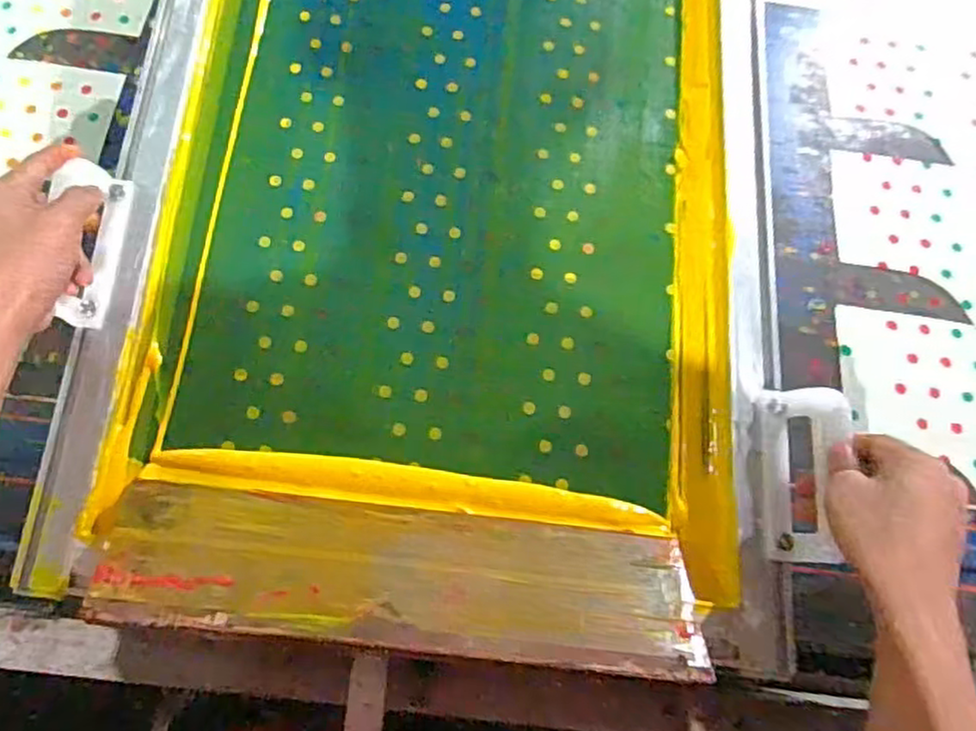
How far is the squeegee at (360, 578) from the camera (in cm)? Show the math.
Endpoints: (94, 547), (695, 612)
Physical span ≈ 39.3 cm
Apparent span = √((695 − 94)² + (612 − 547)²) = 605 px
Focal length ≈ 680 px
Distance = focal length × physical span / apparent span = 680 × 39.3 / 605 = 44.2 cm
